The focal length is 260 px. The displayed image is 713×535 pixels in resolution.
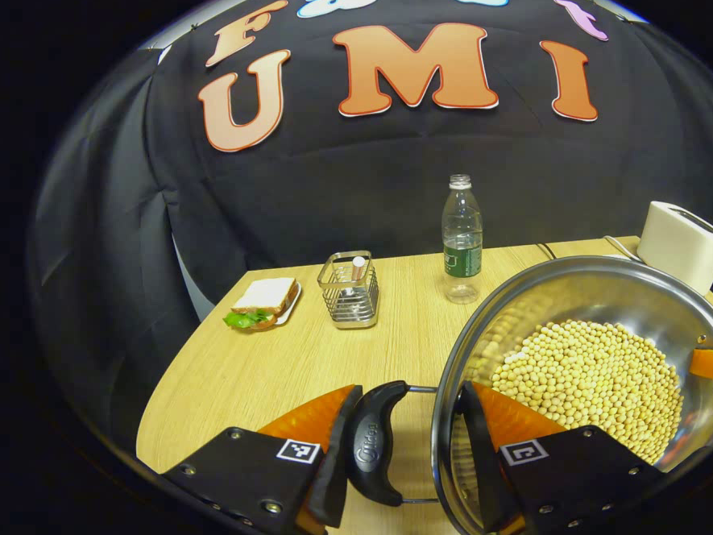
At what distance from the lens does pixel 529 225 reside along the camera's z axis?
584mm

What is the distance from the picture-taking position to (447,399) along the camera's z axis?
11.0 centimetres

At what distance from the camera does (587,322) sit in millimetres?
170

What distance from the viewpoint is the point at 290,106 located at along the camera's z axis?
0.499 meters

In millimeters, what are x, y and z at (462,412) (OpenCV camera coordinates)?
(50, 86, 106)

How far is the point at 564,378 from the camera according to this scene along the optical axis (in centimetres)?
14.2

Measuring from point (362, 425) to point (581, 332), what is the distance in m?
0.218

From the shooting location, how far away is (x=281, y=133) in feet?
1.814

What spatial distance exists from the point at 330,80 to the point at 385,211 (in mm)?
430

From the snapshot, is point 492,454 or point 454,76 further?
point 454,76

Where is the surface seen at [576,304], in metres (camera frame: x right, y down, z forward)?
(0.198, 0.041, 0.170)

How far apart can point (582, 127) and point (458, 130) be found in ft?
1.208

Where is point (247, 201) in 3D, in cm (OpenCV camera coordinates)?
(-33.1, -21.4, 69.8)

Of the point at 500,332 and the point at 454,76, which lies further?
the point at 454,76

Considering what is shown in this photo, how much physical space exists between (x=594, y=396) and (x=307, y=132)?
0.740 meters

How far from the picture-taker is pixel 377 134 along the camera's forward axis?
54.5cm

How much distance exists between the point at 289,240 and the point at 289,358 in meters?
0.524

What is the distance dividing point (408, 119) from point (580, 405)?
0.660m

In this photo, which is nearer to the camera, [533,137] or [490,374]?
[490,374]

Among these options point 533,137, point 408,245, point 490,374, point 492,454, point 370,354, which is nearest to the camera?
point 492,454

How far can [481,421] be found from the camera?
84mm

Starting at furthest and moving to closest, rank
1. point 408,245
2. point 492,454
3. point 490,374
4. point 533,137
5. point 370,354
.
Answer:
point 408,245
point 533,137
point 370,354
point 490,374
point 492,454

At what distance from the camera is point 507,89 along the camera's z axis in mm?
393
